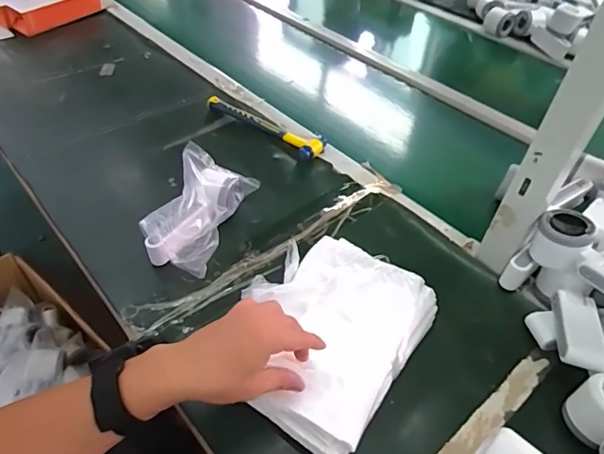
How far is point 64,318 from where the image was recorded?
97.5 cm

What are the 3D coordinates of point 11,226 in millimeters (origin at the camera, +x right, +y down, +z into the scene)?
(-1209, -2, 1864)

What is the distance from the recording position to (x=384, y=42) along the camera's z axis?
1549 millimetres

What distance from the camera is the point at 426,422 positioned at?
46.9cm

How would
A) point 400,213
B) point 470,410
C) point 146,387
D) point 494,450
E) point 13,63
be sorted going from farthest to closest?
point 13,63 → point 400,213 → point 470,410 → point 146,387 → point 494,450

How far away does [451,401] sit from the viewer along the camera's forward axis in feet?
1.60

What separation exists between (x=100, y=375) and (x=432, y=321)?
1.166 feet

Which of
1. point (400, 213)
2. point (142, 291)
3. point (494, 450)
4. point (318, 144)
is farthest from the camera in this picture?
point (318, 144)

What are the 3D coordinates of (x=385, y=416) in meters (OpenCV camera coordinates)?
(0.085, 0.192, 0.468)

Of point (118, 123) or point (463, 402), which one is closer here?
point (463, 402)

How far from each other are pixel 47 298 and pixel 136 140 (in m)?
0.45

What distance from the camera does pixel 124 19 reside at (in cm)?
116.4

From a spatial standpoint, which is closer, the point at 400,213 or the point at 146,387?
the point at 146,387

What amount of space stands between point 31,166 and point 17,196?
135.5 centimetres

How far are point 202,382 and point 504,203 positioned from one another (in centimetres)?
39.5

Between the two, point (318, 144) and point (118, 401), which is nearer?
point (118, 401)

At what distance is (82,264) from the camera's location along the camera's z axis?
0.59m

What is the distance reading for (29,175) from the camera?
2.365 ft

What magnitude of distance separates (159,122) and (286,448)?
605mm

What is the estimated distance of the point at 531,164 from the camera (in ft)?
1.66

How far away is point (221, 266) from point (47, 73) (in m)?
0.63

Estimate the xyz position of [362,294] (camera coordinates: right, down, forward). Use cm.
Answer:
(6.8, 7.5, 51.5)

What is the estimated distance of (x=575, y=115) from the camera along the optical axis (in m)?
0.46
